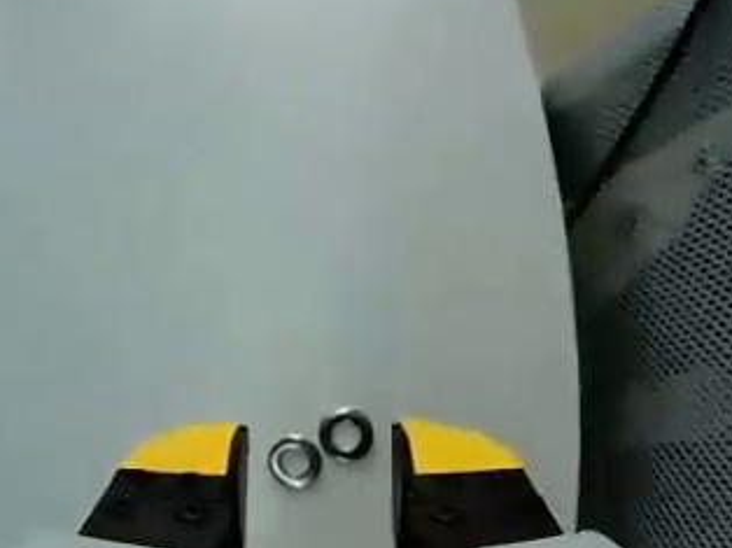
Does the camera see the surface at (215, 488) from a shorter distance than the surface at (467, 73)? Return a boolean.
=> true
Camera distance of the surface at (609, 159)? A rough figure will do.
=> 18 centimetres
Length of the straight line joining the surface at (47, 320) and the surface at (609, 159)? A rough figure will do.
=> 24 centimetres
